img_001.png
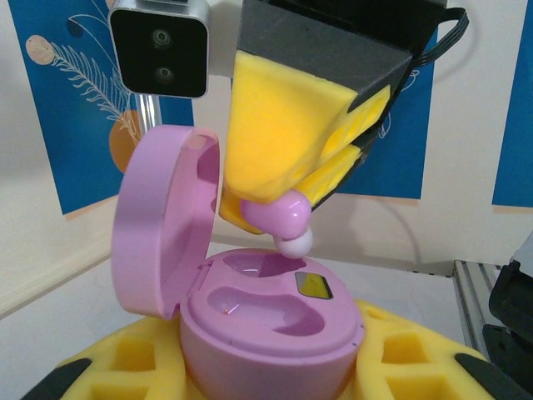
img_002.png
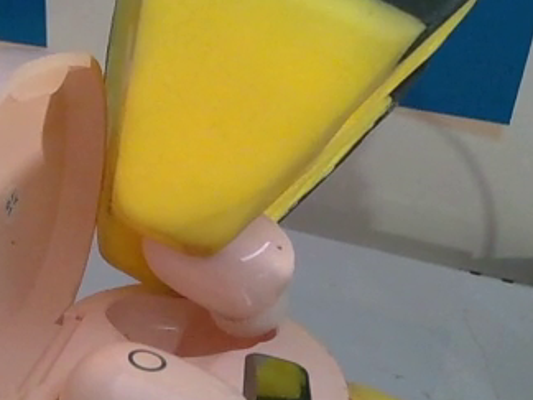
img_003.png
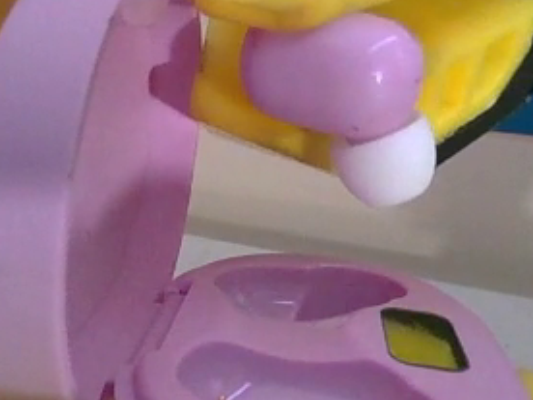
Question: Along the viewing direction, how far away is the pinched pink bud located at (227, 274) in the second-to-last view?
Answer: 82 millimetres

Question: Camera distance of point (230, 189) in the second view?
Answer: 78 millimetres

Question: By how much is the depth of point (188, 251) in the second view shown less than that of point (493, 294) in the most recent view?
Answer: 595 millimetres

